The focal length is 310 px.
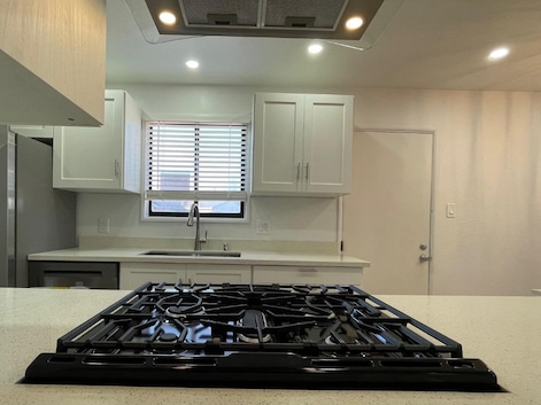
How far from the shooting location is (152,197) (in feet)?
8.74

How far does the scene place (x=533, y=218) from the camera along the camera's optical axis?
296 cm

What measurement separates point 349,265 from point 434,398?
5.66ft

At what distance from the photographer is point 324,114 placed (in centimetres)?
246

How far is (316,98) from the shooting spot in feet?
8.07

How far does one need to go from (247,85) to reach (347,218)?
4.73 feet

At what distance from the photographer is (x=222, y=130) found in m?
2.77

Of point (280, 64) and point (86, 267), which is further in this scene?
point (280, 64)

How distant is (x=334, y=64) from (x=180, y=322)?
7.62 feet

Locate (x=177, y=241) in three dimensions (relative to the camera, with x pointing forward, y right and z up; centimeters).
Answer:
(263, -81, -34)

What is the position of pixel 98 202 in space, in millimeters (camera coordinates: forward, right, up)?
(2588, -1479, -4)

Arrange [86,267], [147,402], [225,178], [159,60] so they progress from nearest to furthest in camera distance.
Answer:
1. [147,402]
2. [86,267]
3. [159,60]
4. [225,178]

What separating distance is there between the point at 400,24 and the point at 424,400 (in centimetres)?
214

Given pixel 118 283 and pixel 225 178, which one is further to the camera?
pixel 225 178

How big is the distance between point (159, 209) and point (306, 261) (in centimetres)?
139

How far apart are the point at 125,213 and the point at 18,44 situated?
2.34m

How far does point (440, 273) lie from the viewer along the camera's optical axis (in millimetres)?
2836

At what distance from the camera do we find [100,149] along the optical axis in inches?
88.9

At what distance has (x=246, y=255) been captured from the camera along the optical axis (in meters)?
2.33

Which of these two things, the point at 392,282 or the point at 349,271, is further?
the point at 392,282

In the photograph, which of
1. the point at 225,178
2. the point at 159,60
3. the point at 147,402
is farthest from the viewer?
the point at 225,178

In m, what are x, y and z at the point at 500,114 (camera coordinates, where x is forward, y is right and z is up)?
(2.99, 1.99, 0.76)

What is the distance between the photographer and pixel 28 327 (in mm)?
603
